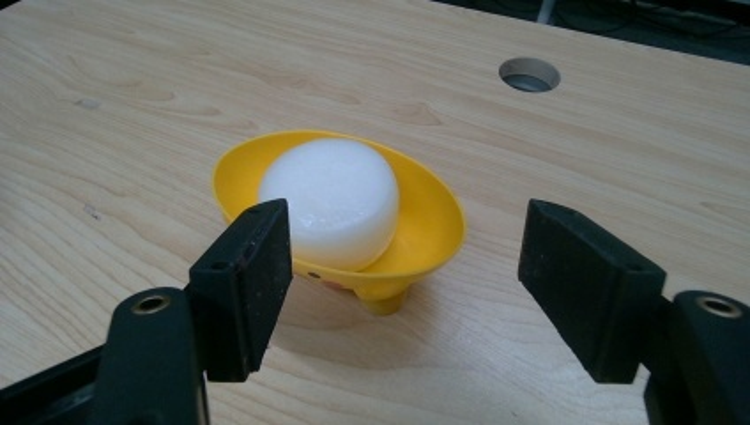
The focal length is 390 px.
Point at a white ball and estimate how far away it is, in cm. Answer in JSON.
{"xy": [331, 176], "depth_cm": 17.4}
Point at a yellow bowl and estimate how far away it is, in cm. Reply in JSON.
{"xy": [430, 225], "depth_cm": 19.0}
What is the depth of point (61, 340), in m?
0.200
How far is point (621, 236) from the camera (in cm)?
22.5
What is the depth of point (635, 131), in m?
0.277
